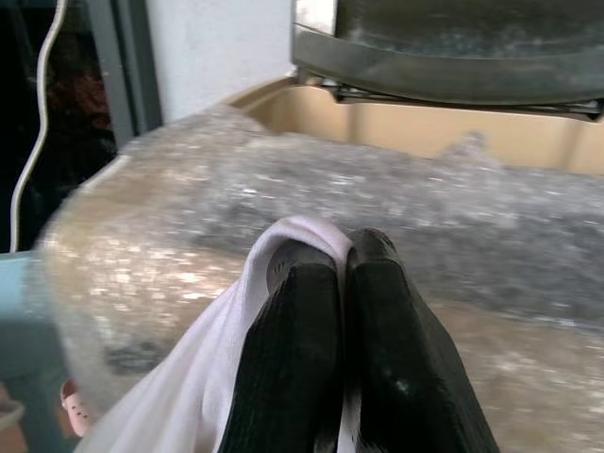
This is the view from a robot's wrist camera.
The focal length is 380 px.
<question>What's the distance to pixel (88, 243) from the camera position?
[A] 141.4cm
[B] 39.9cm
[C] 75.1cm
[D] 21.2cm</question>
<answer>[D]</answer>
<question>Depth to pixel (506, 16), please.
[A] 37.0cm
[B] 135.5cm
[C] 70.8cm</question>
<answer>[A]</answer>
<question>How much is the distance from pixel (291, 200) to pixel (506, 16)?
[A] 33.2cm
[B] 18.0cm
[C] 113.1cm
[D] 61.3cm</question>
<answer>[A]</answer>
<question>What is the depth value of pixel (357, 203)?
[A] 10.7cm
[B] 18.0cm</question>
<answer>[B]</answer>
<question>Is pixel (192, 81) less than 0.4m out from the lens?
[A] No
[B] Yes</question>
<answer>[A]</answer>
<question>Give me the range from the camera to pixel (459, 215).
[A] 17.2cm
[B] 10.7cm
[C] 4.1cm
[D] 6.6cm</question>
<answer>[A]</answer>
